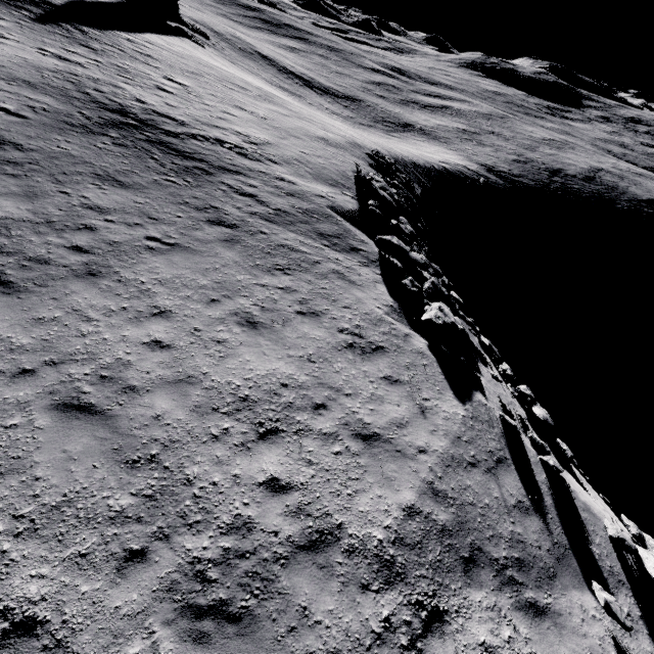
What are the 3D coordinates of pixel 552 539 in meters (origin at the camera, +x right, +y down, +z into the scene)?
(5.09, 4.79, 7.39)

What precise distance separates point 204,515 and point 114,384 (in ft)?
10.5

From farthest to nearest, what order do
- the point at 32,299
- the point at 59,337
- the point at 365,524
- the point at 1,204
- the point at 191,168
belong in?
1. the point at 191,168
2. the point at 1,204
3. the point at 32,299
4. the point at 59,337
5. the point at 365,524

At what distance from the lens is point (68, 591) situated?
441cm

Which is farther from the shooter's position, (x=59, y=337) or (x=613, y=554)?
(x=613, y=554)

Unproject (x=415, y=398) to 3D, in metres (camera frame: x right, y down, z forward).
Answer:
(2.33, 1.87, 8.61)

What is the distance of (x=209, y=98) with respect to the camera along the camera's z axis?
21750mm

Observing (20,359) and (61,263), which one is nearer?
(20,359)

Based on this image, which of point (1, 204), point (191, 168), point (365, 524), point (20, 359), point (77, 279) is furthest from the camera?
point (191, 168)

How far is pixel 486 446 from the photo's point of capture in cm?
832

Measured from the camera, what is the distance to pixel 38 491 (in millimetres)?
5082

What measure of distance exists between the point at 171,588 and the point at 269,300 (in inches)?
262

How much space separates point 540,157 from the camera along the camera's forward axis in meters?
73.3

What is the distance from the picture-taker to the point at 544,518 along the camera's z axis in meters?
7.64

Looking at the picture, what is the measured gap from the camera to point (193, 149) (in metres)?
15.4

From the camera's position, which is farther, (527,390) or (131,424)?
(527,390)

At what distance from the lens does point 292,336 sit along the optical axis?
8805 mm

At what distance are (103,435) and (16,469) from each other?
1.18 meters

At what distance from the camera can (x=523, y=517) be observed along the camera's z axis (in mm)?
7426

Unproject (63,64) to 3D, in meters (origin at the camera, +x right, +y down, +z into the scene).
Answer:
(-14.07, -14.01, 17.48)

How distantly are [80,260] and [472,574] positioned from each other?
456 inches

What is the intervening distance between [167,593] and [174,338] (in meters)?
4.86

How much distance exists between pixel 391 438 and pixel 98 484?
18.5ft
